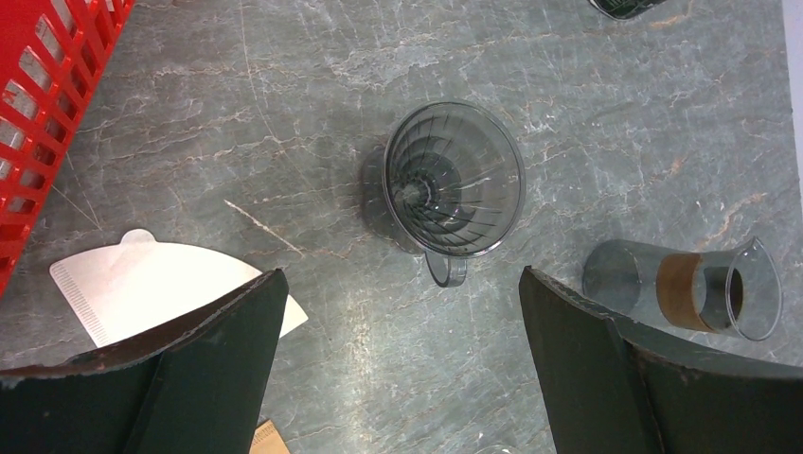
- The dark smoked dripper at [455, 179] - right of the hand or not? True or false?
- true
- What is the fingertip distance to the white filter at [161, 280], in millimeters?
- approx. 200 mm
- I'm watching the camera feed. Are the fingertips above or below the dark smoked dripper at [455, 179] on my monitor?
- below
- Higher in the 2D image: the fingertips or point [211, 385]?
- the fingertips
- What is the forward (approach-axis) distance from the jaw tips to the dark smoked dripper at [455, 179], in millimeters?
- approx. 154 mm
